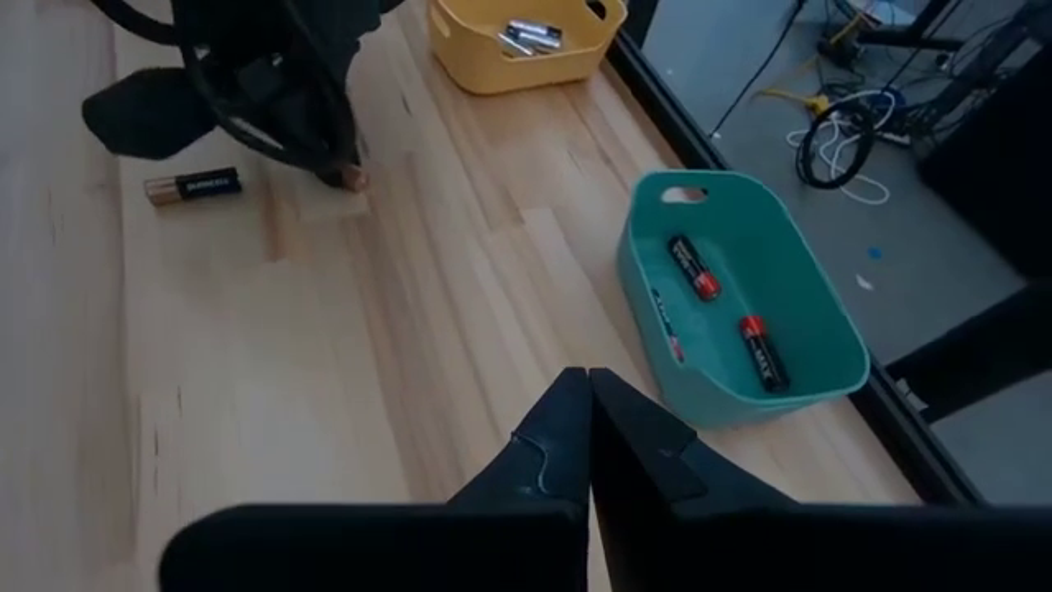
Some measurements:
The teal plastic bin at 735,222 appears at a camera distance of 0.36 m.
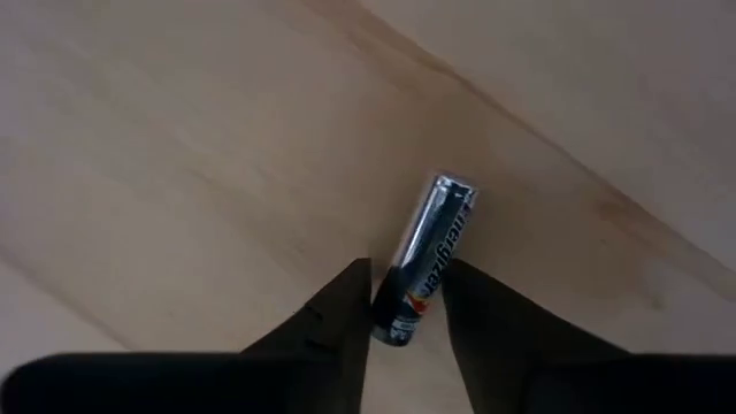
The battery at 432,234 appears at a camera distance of 0.09 m.
